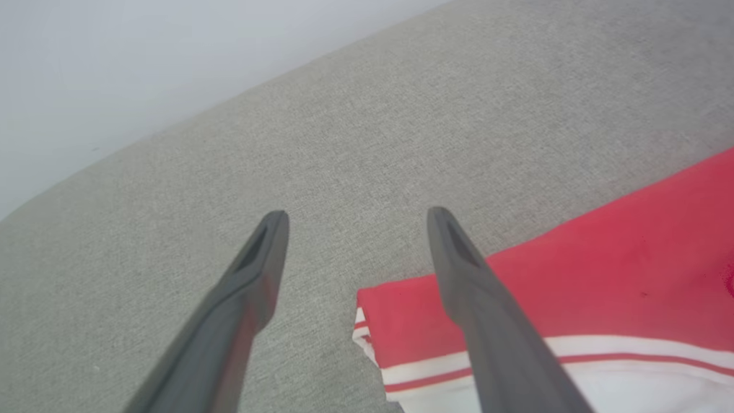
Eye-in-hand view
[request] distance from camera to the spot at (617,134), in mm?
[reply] About 255 millimetres.
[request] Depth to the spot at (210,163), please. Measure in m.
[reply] About 0.341 metres.
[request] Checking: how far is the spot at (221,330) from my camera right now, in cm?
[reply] About 7.2 centimetres.
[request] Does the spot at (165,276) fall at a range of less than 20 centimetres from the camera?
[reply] Nope.
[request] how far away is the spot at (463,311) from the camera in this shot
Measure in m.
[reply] About 0.078 metres.
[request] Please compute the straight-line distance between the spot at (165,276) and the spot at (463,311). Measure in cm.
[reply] About 26.2 centimetres.
